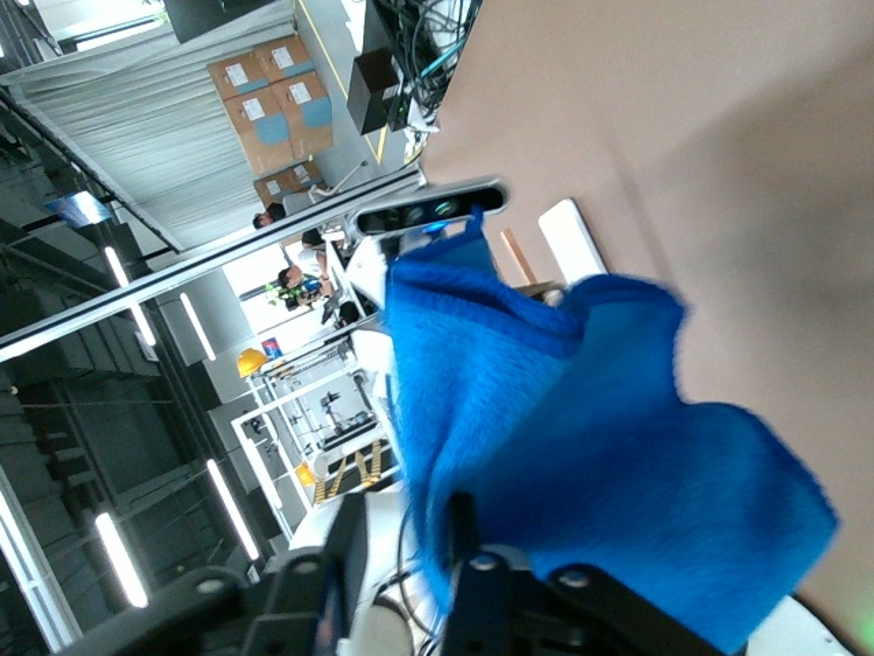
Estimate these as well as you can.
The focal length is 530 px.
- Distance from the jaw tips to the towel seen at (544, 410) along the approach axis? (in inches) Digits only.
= 0.5
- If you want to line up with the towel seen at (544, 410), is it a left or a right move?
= right
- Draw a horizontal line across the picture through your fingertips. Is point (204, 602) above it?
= no
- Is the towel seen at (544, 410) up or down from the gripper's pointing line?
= up
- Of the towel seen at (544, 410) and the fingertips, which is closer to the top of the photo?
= the towel seen at (544, 410)
